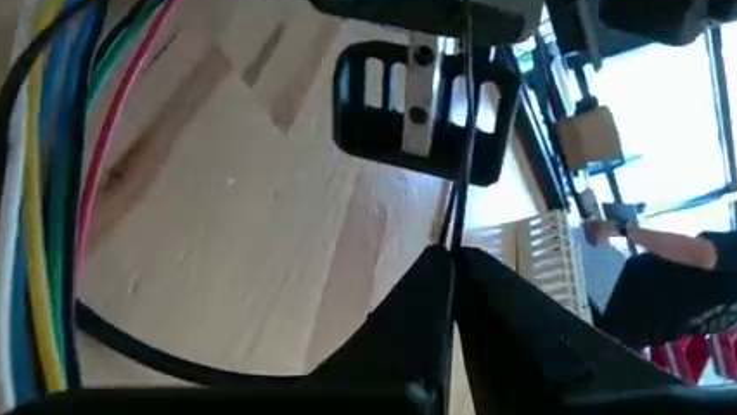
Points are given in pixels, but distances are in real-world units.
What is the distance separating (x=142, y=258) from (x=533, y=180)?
59.6cm

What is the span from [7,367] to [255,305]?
0.075 metres

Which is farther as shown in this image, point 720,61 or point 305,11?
point 720,61

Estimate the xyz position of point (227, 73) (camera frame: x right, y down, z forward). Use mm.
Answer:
(-46, -45, 187)

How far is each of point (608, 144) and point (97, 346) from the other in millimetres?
2242

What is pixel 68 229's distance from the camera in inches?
4.77

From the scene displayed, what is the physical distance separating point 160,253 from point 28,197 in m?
0.038

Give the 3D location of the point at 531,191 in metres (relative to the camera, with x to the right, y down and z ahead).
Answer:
(0.192, -0.019, 0.645)

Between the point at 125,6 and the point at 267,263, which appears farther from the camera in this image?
the point at 267,263

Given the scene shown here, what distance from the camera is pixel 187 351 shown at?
14.6 centimetres

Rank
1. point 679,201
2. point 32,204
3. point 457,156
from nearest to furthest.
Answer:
1. point 32,204
2. point 457,156
3. point 679,201

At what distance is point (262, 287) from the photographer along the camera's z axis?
0.581ft

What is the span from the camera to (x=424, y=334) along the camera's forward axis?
6.9 centimetres

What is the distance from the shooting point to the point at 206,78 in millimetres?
176

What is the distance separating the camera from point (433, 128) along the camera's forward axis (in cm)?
17.2

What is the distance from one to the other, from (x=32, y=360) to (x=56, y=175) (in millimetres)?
38

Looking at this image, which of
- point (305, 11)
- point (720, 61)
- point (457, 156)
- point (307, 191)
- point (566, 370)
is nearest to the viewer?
point (566, 370)

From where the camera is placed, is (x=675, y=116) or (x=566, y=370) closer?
(x=566, y=370)

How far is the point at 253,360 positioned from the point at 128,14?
0.103 metres

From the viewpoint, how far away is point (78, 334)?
0.122m

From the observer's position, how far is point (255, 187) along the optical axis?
18.6 cm

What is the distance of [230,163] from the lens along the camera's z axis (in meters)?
0.178

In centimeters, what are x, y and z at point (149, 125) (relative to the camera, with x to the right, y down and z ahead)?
(-5.8, -2.2, 15.1)
